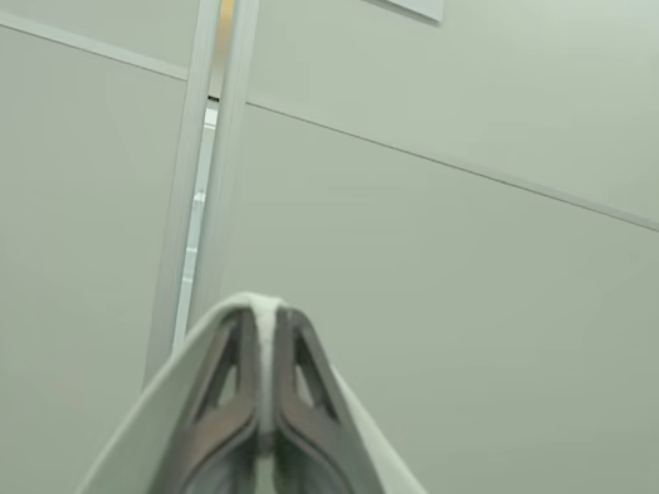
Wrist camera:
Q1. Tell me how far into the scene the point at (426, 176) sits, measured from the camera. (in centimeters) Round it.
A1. About 100 cm

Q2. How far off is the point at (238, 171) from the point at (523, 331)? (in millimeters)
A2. About 551 mm

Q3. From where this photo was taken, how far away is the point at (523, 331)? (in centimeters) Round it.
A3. About 105 cm

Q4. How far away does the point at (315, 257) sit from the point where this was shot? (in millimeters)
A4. About 879 mm

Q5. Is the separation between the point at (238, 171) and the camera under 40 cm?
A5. No

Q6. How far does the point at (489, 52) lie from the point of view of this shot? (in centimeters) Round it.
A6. About 110 cm

